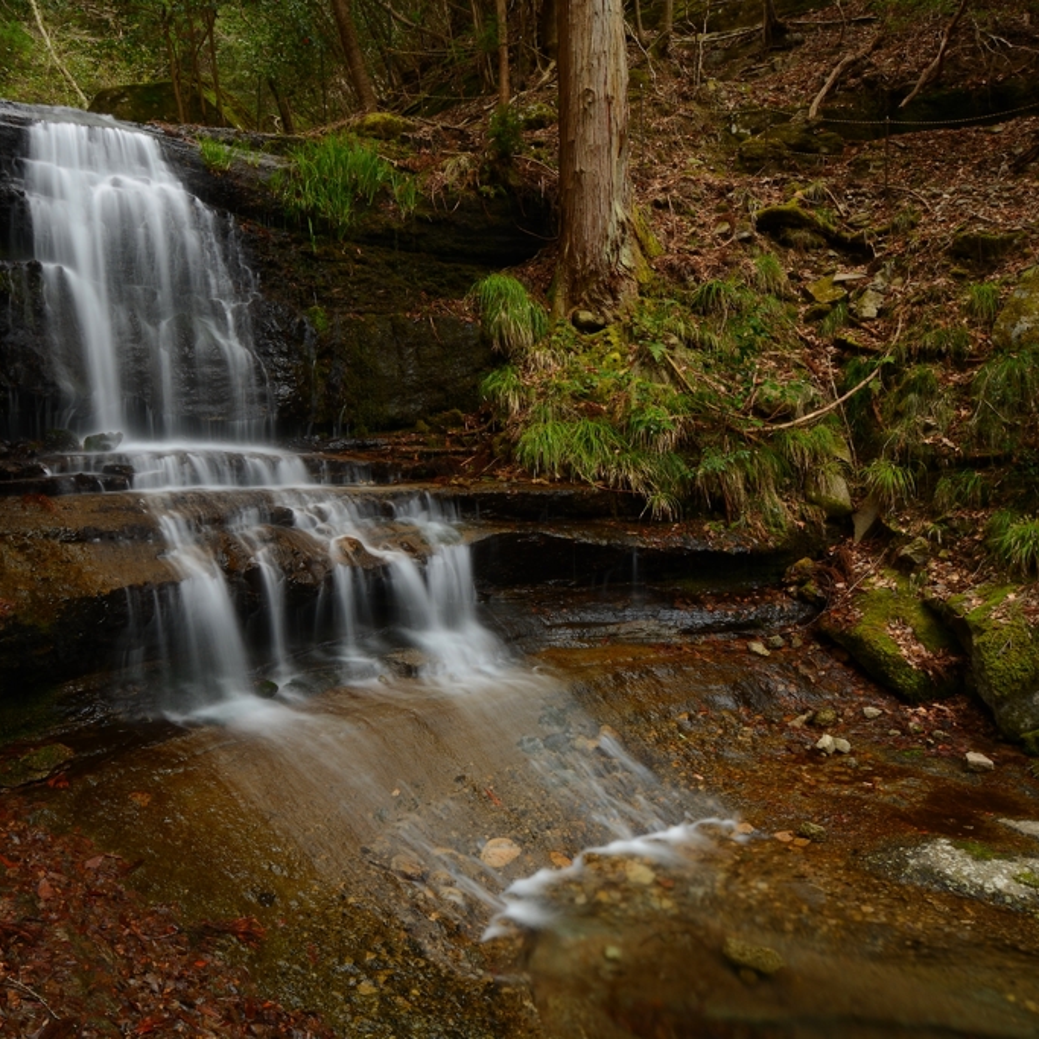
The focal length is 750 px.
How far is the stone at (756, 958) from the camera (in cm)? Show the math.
Opposite edges: (722, 946), (783, 965)
Physical span ≈ 26.0 cm
Span in the image = sqrt((783 - 722)^2 + (965 - 946)^2) = 64 px
Depth = focal length * physical span / span in the image = 750 * 26.0 / 64 = 304.7 cm
